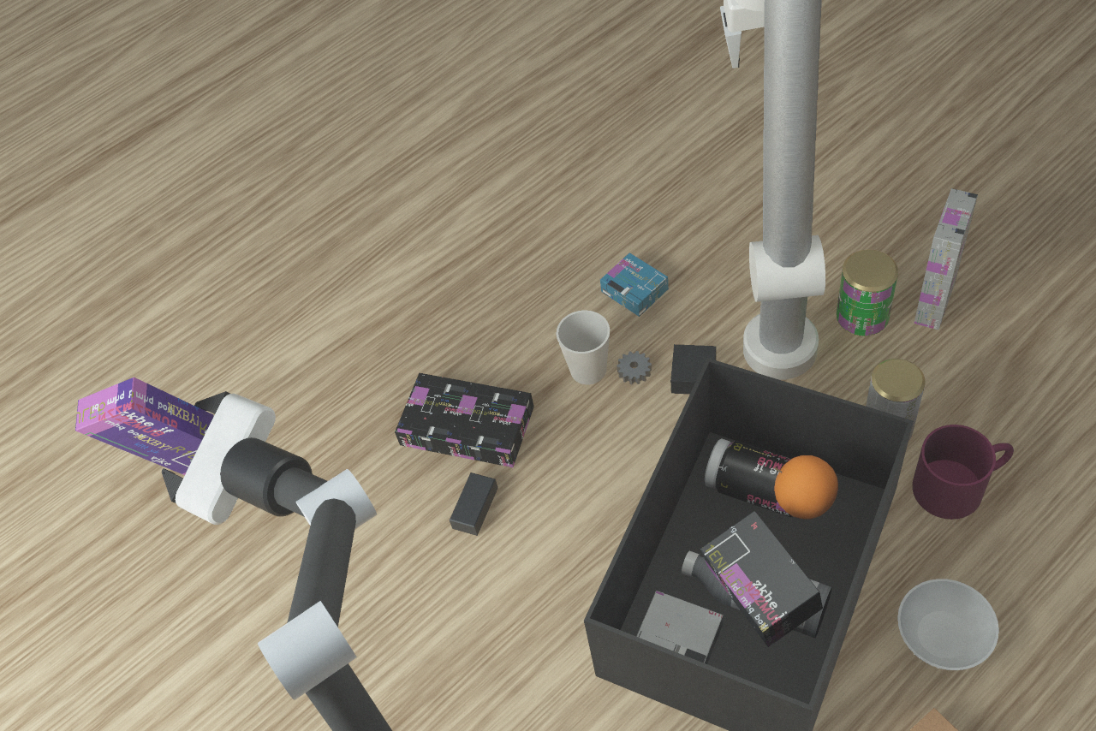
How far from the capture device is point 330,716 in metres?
1.000

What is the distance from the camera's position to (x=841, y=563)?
1.516 metres

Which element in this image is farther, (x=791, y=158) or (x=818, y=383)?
(x=818, y=383)

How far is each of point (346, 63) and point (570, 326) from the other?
31.35 inches

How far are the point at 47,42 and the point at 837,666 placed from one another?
1847 millimetres

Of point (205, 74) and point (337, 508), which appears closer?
point (337, 508)

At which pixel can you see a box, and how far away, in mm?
[145,423], 1270 mm

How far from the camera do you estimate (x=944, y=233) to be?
1566mm

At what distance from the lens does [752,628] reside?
148.0cm

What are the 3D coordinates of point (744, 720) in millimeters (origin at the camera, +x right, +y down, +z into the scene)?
(222, 401, 1362)

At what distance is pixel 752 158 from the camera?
6.344 ft

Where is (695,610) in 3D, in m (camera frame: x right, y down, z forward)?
(0.180, 0.299, 1.470)

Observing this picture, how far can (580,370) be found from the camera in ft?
5.517

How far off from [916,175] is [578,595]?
86.4 cm

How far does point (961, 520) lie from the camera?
60.43 inches

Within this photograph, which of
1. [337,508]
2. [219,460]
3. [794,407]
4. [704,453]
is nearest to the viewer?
[337,508]

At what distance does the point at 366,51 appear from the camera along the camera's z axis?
2.190 meters

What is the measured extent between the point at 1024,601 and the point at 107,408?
3.562 feet
